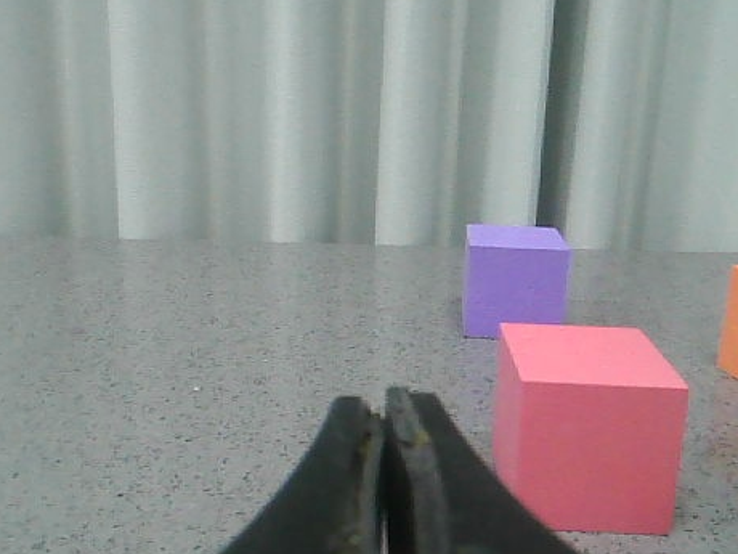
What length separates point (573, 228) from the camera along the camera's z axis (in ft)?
2.39

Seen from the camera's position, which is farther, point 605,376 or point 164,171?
point 164,171

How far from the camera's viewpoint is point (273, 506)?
3.21 inches

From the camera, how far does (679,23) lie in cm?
69.8

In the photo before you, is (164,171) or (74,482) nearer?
(74,482)

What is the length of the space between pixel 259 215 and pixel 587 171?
30.3 cm

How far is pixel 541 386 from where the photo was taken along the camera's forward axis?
11.08 inches

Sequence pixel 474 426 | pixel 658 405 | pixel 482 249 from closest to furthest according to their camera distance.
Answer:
1. pixel 658 405
2. pixel 474 426
3. pixel 482 249

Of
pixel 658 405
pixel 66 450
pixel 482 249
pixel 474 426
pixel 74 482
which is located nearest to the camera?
pixel 658 405

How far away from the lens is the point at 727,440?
0.37 m

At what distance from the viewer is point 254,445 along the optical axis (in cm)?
35.5

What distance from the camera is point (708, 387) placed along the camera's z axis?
429mm

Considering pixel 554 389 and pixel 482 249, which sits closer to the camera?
pixel 554 389

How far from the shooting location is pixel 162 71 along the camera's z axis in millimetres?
684

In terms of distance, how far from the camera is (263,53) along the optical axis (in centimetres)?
67.9

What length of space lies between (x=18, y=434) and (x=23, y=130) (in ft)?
1.39

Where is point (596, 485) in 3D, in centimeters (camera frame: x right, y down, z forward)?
(8.4, 7.7, 29.2)

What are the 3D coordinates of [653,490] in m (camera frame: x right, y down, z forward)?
(0.105, 0.079, 0.291)

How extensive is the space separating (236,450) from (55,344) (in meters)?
0.18

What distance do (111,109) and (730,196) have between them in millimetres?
562

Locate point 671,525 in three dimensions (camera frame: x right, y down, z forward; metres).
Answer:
(0.113, 0.093, 0.296)

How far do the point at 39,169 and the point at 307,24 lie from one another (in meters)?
0.28

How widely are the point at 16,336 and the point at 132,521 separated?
0.734ft
